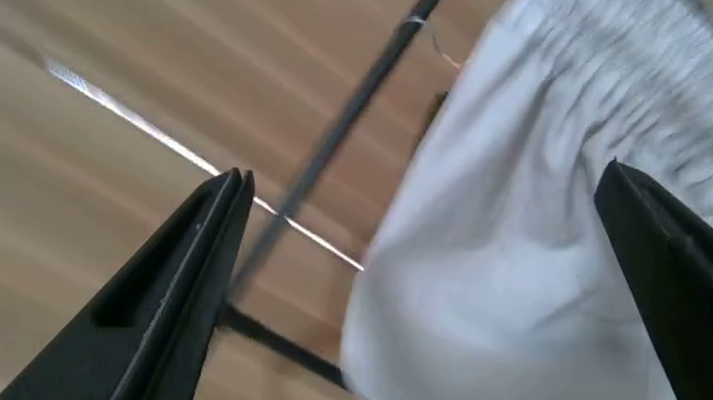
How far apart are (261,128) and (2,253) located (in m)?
0.360

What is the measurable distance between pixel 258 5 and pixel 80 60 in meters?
0.246

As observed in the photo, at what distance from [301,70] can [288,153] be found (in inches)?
5.00

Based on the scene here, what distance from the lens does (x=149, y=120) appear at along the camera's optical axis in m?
0.660

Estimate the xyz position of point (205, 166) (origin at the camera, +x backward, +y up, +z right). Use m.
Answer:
(-0.687, 0.048, -0.212)

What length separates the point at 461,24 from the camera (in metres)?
0.799

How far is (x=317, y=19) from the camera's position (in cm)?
72.4

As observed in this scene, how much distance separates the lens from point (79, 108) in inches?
24.86

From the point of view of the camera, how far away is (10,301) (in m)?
0.619

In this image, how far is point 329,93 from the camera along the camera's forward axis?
0.738 m

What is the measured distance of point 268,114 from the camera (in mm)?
711

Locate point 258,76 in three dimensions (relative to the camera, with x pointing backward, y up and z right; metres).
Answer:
(-0.703, 0.181, -0.142)

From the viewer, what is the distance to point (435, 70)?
0.788 metres

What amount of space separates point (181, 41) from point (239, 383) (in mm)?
497

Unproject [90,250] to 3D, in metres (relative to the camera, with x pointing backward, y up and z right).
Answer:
(-0.649, -0.068, -0.351)

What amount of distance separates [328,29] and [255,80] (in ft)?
0.454

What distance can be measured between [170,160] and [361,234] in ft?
0.981

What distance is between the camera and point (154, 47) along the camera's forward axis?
2.163 feet
